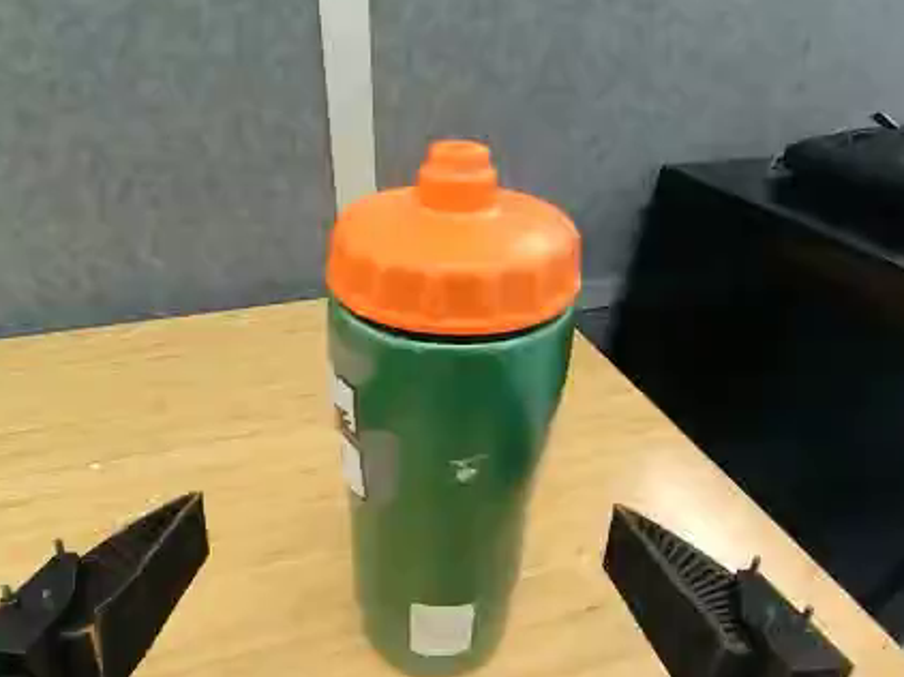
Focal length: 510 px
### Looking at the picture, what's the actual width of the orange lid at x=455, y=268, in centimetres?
6.1 cm.

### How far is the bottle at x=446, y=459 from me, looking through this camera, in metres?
0.139 m.

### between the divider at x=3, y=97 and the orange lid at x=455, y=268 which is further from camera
The divider.

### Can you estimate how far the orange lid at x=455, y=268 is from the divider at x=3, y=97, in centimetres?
46.3 cm.

